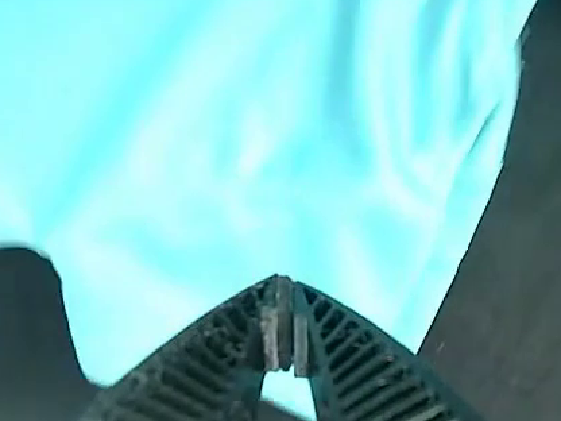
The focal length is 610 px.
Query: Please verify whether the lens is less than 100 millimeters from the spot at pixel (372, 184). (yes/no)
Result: no
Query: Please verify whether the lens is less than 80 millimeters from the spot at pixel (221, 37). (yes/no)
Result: no
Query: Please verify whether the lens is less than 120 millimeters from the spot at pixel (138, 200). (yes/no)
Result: no
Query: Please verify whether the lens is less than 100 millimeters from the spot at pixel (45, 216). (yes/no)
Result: no
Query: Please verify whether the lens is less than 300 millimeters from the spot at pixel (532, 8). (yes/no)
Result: yes
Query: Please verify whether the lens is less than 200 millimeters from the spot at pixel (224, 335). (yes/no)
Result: yes
